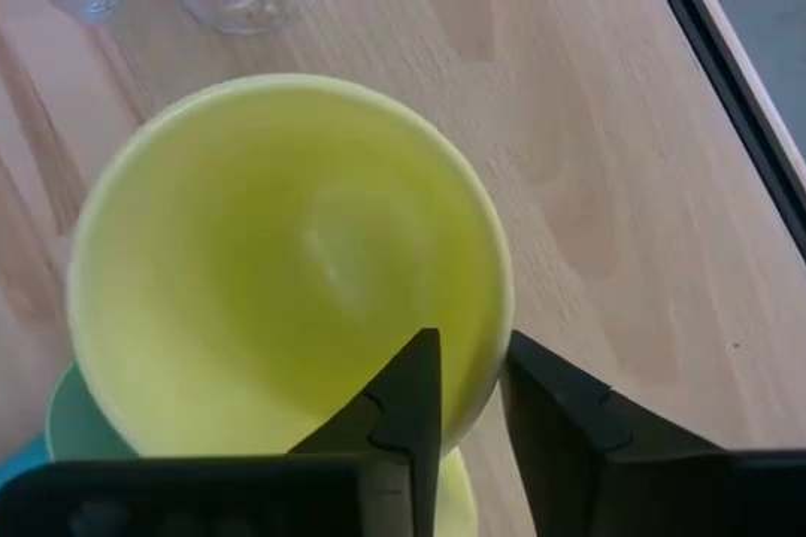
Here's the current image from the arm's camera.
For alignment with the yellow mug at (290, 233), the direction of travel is left.
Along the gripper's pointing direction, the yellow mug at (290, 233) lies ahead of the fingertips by 0.033 m.
